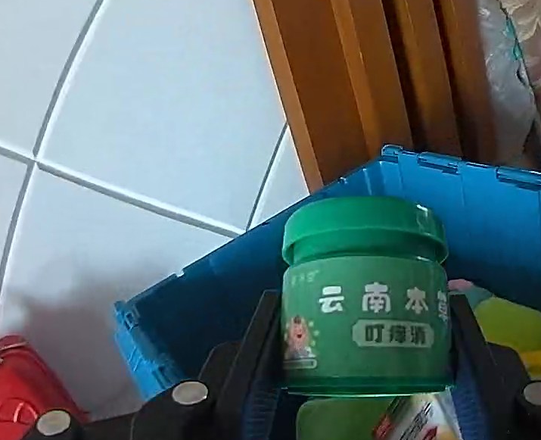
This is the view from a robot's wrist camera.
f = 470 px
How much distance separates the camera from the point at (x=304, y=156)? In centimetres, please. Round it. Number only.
83
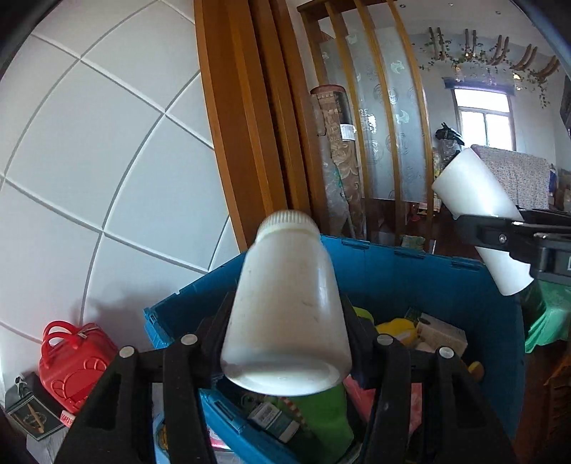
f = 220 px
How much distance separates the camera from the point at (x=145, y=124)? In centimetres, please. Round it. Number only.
51
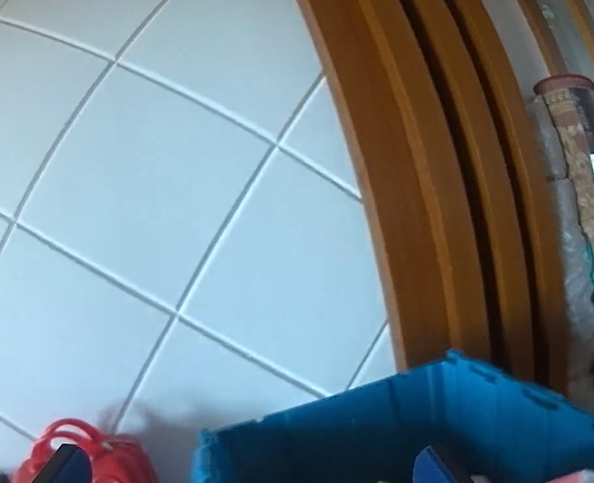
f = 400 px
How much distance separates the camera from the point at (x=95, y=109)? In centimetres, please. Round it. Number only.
77
